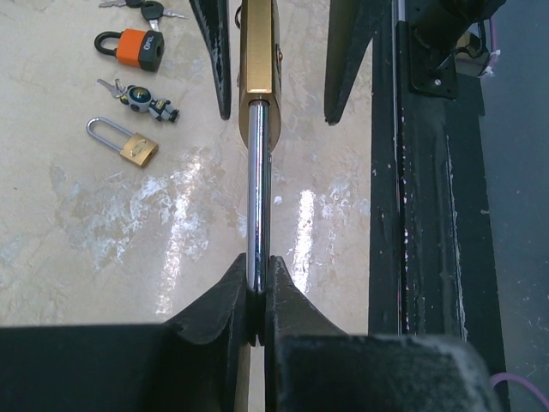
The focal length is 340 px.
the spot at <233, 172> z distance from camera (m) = 0.36
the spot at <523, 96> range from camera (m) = 0.48
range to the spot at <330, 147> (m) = 0.40
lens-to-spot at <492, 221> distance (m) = 0.40
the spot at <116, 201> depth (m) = 0.33
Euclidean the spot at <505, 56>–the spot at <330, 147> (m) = 0.34
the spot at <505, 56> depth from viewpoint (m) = 0.50
